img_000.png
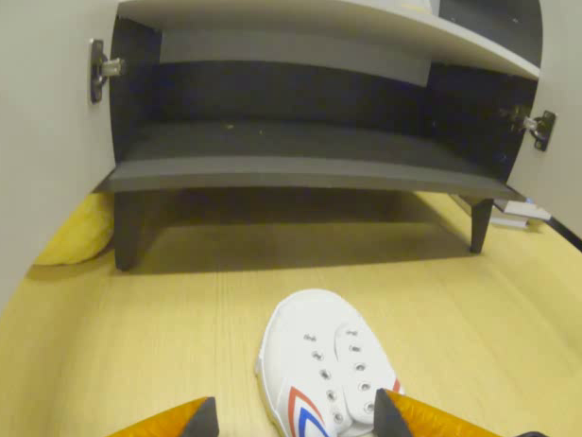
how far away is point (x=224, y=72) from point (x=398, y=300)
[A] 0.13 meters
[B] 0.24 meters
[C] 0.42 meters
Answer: C
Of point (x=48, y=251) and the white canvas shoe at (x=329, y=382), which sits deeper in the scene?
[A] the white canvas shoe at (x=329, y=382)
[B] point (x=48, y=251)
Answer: B
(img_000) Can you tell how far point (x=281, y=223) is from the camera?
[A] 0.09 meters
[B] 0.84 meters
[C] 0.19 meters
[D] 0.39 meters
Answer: D
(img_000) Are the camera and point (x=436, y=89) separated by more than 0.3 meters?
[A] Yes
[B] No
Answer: A
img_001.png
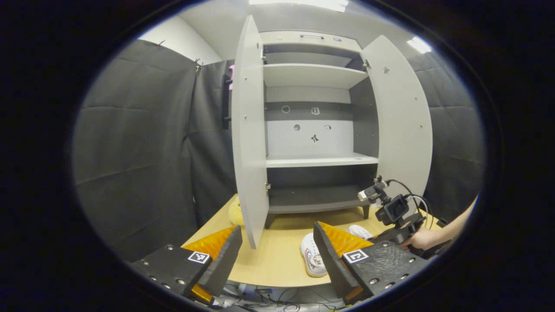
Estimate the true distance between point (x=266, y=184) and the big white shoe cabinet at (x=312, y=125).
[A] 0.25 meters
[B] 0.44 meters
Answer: B
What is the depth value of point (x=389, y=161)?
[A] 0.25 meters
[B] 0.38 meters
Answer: B
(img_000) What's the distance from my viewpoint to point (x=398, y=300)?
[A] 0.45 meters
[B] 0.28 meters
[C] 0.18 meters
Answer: B
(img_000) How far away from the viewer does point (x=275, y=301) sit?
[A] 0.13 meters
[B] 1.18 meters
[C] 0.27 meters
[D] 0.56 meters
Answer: C
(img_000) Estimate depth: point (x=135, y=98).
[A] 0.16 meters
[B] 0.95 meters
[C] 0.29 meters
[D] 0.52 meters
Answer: C
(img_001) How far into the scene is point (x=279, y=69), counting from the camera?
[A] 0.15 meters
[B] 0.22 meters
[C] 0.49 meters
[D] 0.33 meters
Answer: C
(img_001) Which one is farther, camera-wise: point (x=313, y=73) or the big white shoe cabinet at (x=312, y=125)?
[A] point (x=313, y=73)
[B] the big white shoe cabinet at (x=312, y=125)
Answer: B
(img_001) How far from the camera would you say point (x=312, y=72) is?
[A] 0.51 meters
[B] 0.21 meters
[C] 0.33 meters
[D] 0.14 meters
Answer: A
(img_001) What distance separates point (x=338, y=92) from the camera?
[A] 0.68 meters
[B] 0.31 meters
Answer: A
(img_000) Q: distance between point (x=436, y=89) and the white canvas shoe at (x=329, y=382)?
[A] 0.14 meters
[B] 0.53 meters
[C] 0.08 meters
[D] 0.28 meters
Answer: B
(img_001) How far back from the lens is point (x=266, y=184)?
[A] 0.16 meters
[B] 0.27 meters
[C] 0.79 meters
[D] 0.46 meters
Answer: D
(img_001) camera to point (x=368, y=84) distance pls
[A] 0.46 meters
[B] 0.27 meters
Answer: A
